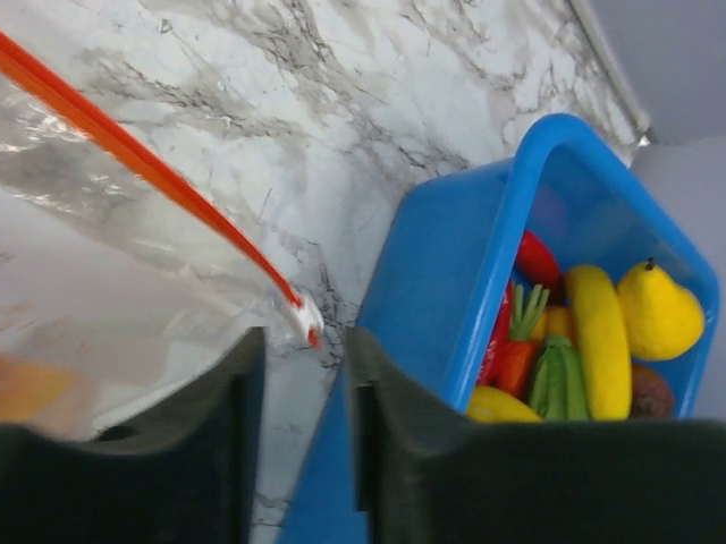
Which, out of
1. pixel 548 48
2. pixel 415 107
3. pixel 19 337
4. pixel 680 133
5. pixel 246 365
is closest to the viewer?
pixel 246 365

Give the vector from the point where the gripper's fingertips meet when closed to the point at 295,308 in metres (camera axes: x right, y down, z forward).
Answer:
(-0.028, 0.005, 0.177)

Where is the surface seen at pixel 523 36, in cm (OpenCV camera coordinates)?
(14.0, -20.6, 44.0)

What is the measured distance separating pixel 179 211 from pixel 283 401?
0.471ft

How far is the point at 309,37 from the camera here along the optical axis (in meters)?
0.310

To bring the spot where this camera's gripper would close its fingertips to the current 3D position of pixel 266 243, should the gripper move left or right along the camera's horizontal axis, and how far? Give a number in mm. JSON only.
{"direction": "left", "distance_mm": 45}

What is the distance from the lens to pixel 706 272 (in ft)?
1.340

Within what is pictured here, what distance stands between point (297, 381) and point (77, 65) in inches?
8.90

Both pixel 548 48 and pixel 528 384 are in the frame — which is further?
pixel 548 48

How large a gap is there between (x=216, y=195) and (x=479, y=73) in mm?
250

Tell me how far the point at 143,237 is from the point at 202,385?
193mm

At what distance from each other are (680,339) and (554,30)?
0.295 m

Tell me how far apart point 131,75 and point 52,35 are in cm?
3.8

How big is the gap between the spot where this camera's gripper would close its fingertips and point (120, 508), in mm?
103

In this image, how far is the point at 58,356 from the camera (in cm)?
23.9

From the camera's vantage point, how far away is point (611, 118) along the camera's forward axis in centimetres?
54.7

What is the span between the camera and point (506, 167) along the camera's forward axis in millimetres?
285

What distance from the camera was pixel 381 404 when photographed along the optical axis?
0.086 meters

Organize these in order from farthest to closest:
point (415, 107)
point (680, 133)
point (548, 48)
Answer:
point (680, 133)
point (548, 48)
point (415, 107)

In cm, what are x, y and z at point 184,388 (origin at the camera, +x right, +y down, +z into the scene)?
(-3.5, 2.3, 9.4)

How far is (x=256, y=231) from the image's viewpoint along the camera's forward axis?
0.303m

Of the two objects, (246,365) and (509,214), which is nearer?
(246,365)

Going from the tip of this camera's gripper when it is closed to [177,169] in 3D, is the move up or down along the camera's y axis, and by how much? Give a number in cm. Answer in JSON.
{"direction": "up", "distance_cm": 7.7}

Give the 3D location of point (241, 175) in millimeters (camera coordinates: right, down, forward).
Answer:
(-74, -58, 292)

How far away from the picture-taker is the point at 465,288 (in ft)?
0.879

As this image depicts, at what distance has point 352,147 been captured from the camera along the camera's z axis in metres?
0.340

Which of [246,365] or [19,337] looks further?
[19,337]
